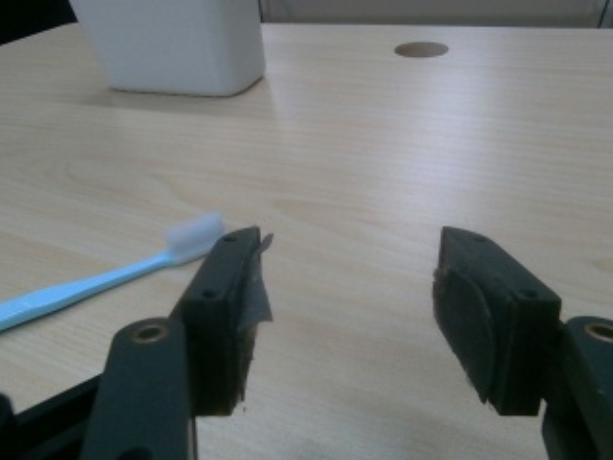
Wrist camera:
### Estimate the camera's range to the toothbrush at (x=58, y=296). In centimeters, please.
17.2

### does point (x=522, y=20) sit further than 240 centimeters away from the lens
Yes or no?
No

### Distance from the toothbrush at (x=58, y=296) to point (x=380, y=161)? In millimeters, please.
173

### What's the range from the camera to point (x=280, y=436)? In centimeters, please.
12.4

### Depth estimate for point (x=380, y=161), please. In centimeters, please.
23.9

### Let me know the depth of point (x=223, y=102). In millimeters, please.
328

